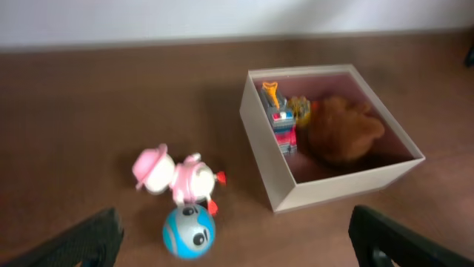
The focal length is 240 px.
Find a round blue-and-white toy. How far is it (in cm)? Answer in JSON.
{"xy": [189, 226], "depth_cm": 25.1}
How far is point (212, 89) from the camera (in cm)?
47.0
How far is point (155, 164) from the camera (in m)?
0.30
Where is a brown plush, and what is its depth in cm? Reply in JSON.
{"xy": [344, 130], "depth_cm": 34.9}
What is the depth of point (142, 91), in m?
0.45
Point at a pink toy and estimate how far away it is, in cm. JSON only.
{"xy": [188, 177], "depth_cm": 30.0}
